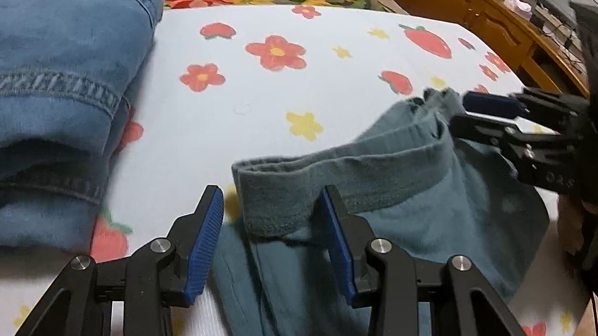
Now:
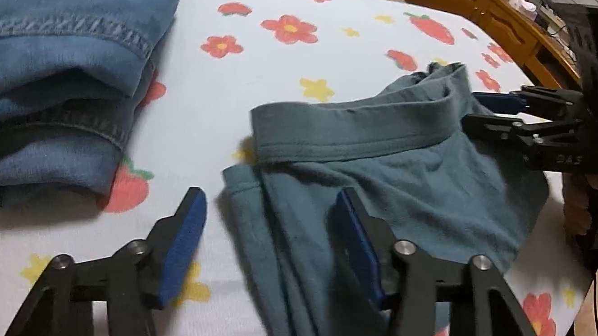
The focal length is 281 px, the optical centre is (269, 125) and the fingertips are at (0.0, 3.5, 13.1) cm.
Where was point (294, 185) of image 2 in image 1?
[281, 254]
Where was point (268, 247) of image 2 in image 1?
[251, 312]
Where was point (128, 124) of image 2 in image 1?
[103, 177]
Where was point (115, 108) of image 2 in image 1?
[85, 165]
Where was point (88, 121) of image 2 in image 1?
[59, 181]
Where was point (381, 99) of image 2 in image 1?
[376, 143]
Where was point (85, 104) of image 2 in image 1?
[53, 166]
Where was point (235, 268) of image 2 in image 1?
[218, 328]
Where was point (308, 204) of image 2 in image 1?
[293, 271]
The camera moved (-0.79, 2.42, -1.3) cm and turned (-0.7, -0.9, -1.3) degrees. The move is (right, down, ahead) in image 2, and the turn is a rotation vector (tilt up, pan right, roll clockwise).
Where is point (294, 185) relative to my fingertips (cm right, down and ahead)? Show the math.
In image 1: (281, 254)
Lens distortion: too large to triangulate
Depth ≈ 12.8 cm
Right of the camera = (x - centre x) × depth / focal length = (294 - 269) × 12.8 / 281 = 1.1 cm
Down from the camera = (y - centre y) × depth / focal length = (185 - 125) × 12.8 / 281 = 2.7 cm
From the fingertips = (right, down, depth) - fingertips = (1.1, 2.7, 12.8) - (0.0, 3.5, 13.1) = (1.1, -0.8, -0.3) cm
Between the fingers? yes
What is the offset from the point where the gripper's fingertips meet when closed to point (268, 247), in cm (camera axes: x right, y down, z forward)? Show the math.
In image 1: (251, 312)
Lens distortion: too large to triangulate
Depth ≈ 11.5 cm
Right of the camera ≈ -0.1 cm
Down from the camera ≈ 5.3 cm
From the fingertips = (right, down, depth) - fingertips = (-0.1, 5.3, 11.5) - (0.0, 3.5, 13.1) = (-0.1, 1.8, -1.6) cm
Between the fingers? maybe
